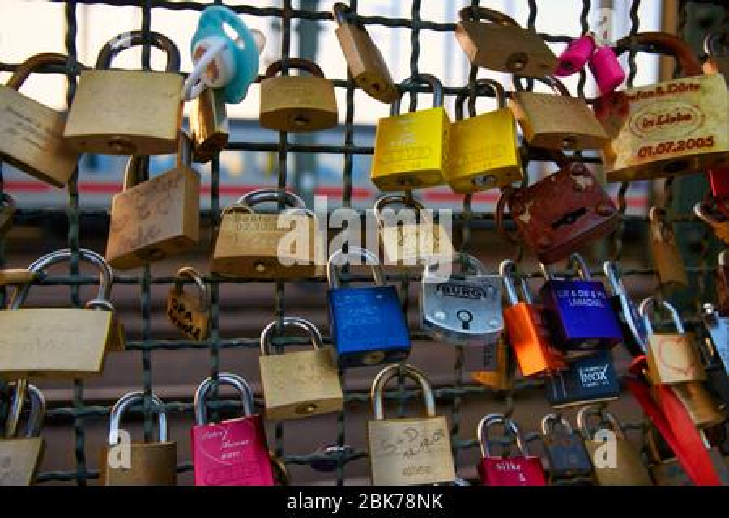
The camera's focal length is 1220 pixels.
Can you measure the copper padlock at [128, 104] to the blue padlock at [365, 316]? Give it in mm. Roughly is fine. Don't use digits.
one hundred sixty-two millimetres
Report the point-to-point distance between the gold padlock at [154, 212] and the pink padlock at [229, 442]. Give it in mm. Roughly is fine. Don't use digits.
one hundred twenty-four millimetres
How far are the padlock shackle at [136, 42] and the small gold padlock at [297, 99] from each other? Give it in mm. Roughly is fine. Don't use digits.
ninety-five millimetres
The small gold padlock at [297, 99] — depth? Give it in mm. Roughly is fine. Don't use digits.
six hundred forty-one millimetres
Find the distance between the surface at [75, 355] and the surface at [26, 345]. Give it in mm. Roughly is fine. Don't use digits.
twenty-four millimetres
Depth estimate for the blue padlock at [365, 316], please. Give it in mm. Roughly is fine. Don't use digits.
six hundred forty millimetres
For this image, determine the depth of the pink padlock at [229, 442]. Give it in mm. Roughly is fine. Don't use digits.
six hundred twenty-seven millimetres
